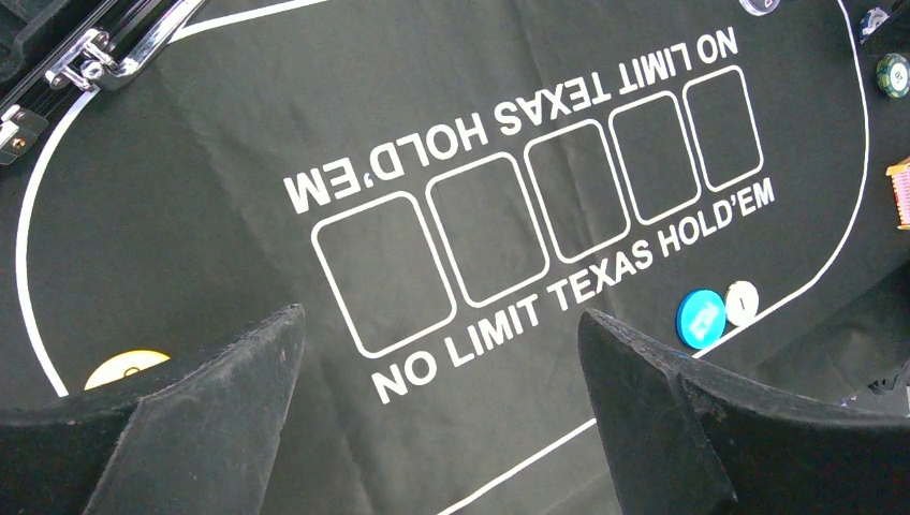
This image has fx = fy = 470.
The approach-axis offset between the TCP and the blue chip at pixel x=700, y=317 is 5.1 inches.
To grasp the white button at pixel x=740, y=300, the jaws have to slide right.
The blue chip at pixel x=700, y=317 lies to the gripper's right.
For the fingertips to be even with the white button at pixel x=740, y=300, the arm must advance 5.9 inches.
